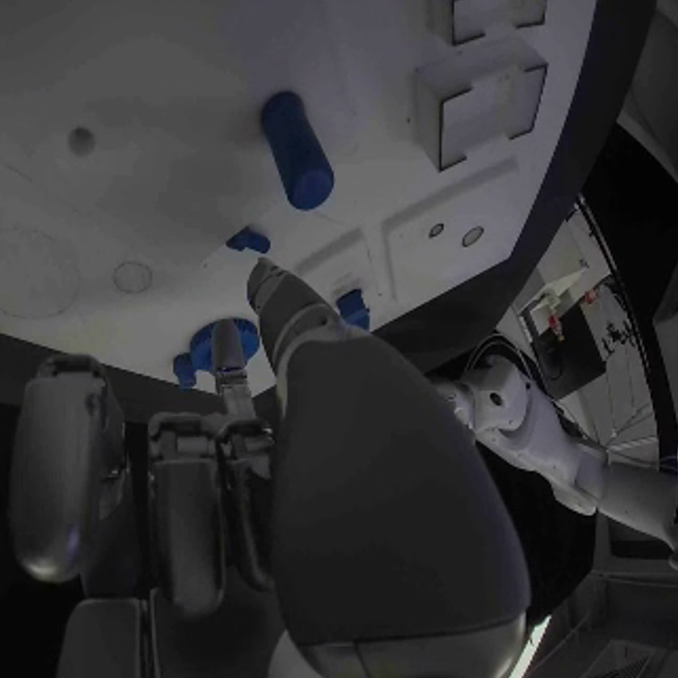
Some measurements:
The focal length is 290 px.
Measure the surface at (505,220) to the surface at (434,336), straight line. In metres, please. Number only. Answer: 0.249
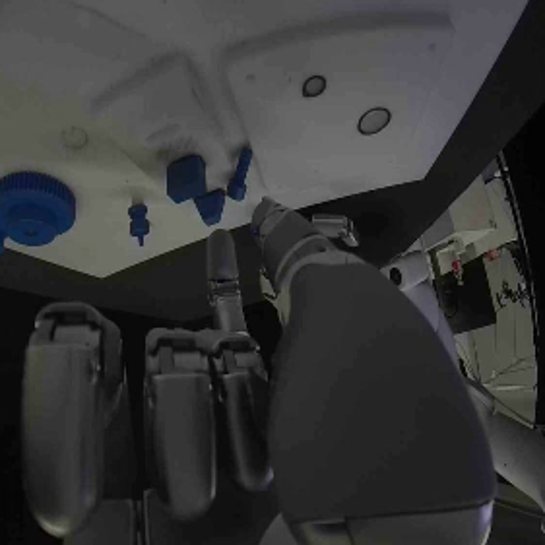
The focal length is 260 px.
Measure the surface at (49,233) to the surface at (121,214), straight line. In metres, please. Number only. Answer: 0.060
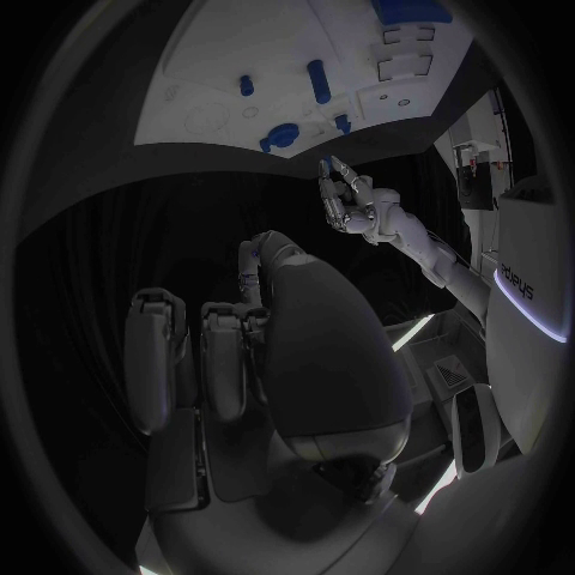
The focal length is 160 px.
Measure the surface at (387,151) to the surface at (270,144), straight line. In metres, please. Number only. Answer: 0.511
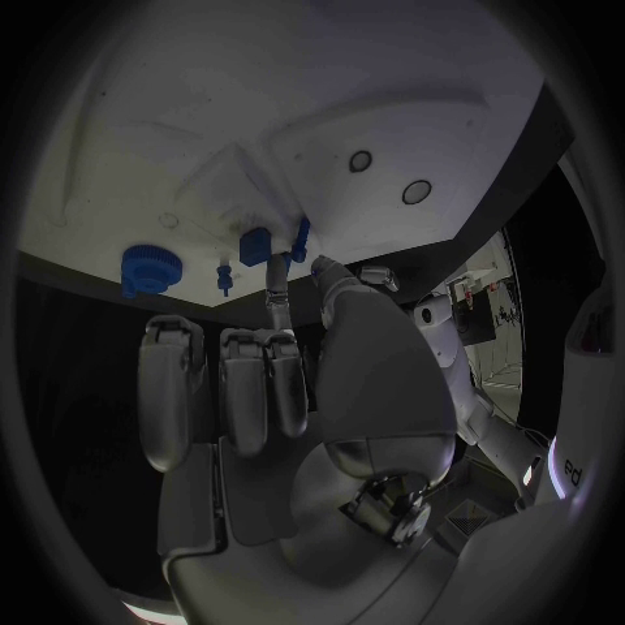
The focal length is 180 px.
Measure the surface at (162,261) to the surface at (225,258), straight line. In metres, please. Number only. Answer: 0.061
